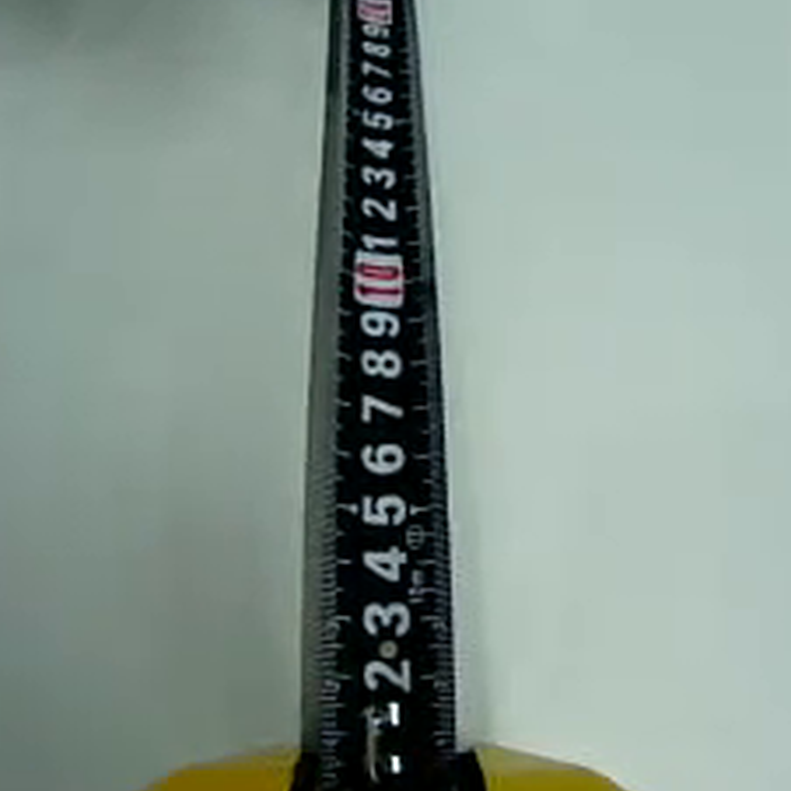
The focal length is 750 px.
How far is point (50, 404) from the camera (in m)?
0.159
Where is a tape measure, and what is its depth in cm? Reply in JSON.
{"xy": [379, 715], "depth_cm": 11.4}
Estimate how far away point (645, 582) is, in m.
0.136
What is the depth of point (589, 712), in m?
0.127
